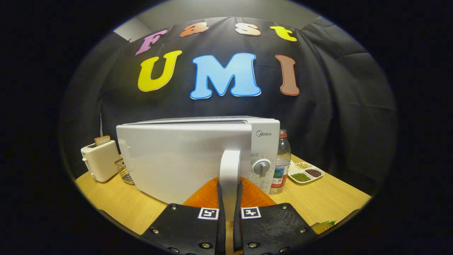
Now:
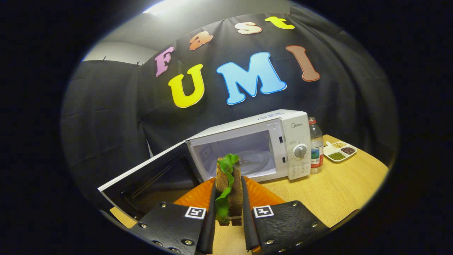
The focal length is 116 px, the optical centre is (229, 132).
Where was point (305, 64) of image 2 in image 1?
[288, 77]
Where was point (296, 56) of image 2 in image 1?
[282, 66]
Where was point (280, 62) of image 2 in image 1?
[263, 67]
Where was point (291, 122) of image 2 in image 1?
[258, 129]
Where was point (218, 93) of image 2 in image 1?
[184, 84]
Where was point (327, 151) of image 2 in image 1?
[290, 170]
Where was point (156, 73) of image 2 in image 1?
[137, 51]
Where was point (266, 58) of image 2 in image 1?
[250, 60]
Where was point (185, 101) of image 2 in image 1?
[148, 85]
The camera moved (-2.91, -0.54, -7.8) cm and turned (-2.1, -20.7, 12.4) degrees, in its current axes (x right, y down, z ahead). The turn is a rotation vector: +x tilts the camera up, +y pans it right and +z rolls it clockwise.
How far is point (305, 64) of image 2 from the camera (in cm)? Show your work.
In image 1: (288, 77)
Lens distortion: too large to triangulate
Depth ≈ 45.4 cm
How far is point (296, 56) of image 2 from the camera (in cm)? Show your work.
In image 1: (282, 66)
Lens distortion: too large to triangulate
Depth ≈ 45.3 cm
